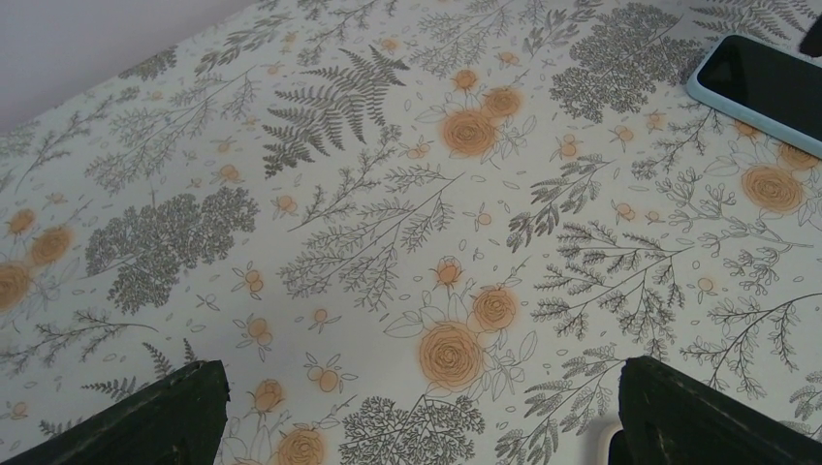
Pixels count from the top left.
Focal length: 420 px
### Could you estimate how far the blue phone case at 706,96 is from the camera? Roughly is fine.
33 centimetres

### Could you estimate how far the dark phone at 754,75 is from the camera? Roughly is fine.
33 centimetres

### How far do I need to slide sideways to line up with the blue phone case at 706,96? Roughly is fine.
23 centimetres right

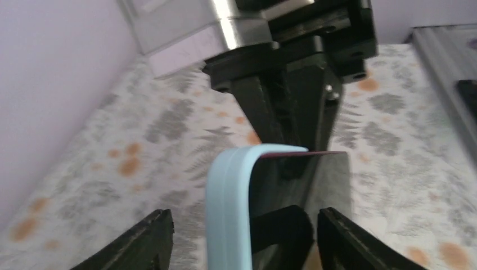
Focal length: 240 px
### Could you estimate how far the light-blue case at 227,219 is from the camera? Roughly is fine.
6 centimetres

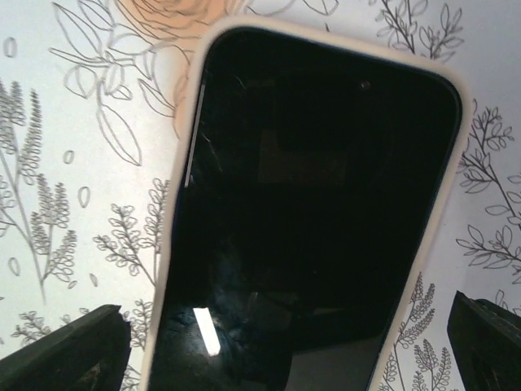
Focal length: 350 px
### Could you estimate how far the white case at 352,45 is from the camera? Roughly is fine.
10 centimetres

